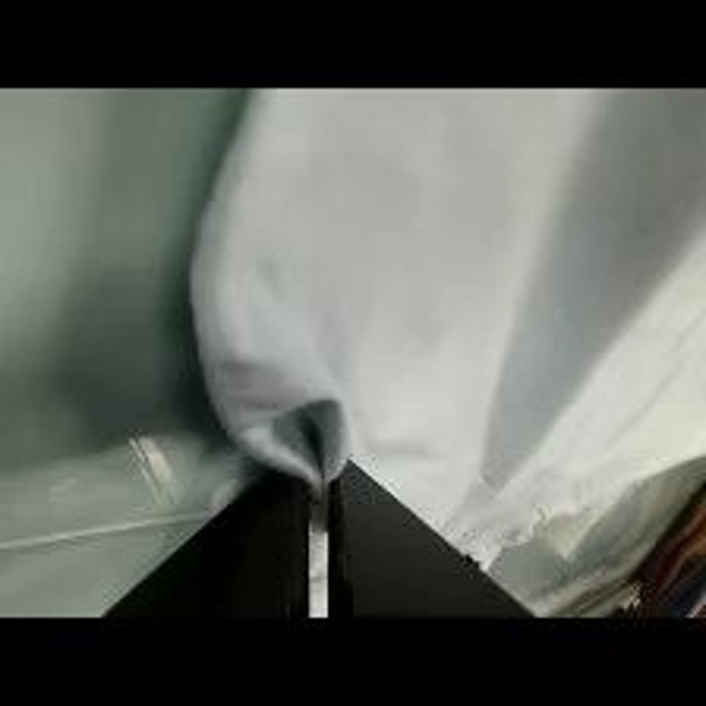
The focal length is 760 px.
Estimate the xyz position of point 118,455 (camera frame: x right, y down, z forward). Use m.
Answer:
(-0.041, 0.018, 0.149)

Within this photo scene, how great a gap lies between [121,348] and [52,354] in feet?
0.041

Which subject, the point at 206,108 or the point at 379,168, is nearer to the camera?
the point at 206,108

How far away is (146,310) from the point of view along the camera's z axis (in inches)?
5.21

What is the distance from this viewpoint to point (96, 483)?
15.0 centimetres

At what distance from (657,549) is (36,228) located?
76.0cm

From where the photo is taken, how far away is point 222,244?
0.434ft

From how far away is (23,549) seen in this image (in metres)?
0.148

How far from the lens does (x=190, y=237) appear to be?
12.9 centimetres

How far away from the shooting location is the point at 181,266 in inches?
5.18

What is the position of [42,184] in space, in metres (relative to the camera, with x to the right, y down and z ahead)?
(-0.041, -0.026, 0.108)

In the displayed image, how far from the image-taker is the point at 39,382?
0.127 meters

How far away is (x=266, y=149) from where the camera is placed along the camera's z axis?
0.126 meters

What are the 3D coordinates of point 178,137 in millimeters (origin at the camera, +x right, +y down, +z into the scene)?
(-23, -35, 117)

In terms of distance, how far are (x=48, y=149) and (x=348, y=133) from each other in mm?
55

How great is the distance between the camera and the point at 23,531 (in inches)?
5.70

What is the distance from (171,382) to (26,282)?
0.038 m

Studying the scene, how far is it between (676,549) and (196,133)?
2.574 ft

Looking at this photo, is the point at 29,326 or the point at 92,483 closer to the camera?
the point at 29,326
